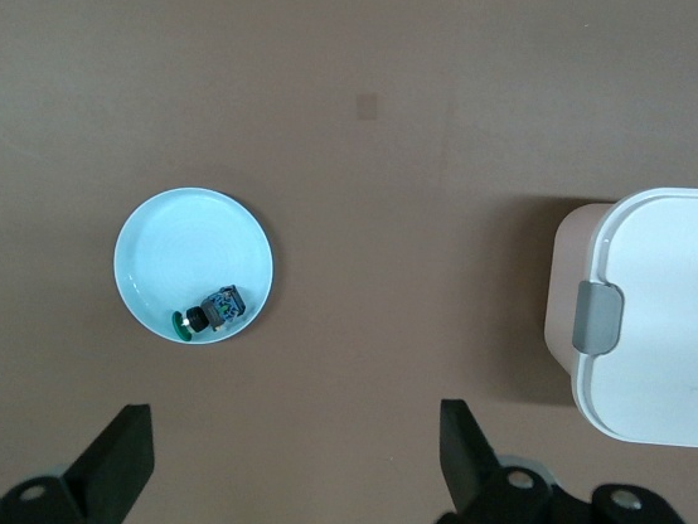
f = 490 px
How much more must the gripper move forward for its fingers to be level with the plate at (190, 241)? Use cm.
41.4
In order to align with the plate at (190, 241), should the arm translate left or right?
left
